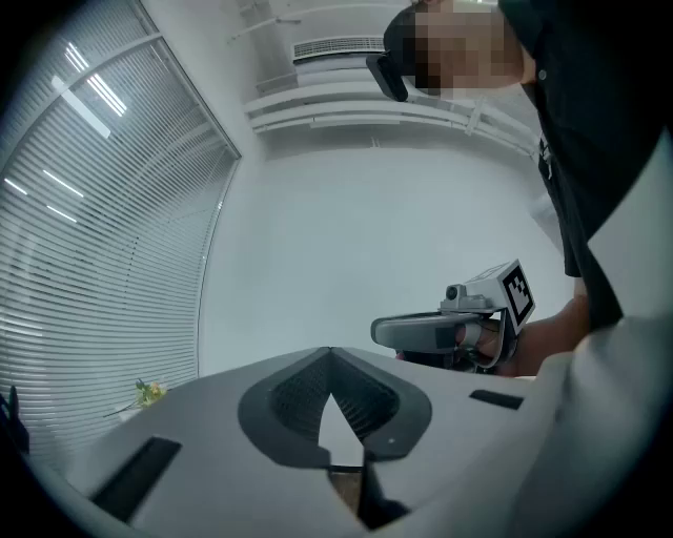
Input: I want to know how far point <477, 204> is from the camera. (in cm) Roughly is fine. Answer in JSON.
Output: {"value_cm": 100}
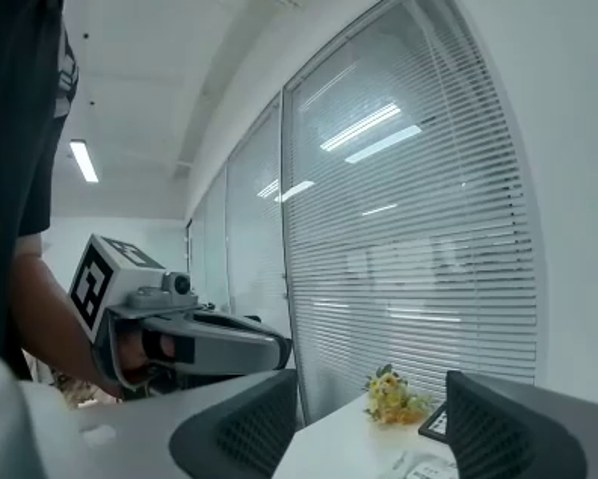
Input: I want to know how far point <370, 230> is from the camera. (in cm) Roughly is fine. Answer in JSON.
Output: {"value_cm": 81}
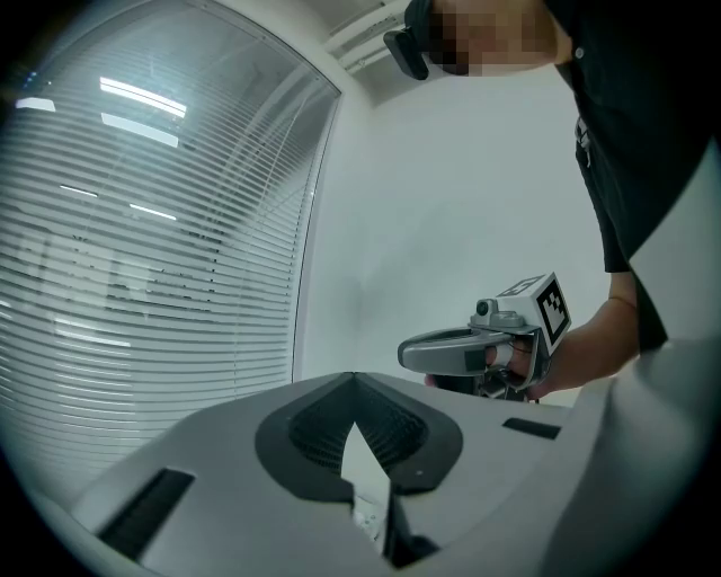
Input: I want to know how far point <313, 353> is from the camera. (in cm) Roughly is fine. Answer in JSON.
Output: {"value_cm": 53}
